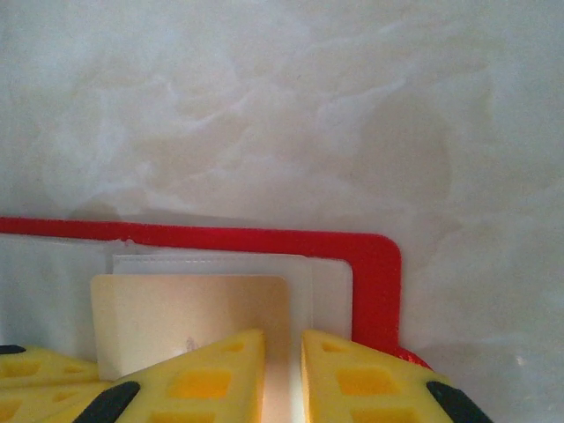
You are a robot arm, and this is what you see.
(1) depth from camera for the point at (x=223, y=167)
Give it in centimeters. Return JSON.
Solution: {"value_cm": 9.6}
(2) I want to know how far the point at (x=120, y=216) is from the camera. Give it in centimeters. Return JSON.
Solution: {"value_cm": 11.2}
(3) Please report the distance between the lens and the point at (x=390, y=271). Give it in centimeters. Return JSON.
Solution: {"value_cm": 8.5}
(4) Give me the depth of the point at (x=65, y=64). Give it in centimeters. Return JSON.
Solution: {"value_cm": 10.8}
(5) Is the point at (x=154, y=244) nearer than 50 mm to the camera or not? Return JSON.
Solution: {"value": false}
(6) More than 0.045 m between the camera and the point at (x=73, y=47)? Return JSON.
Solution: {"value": true}
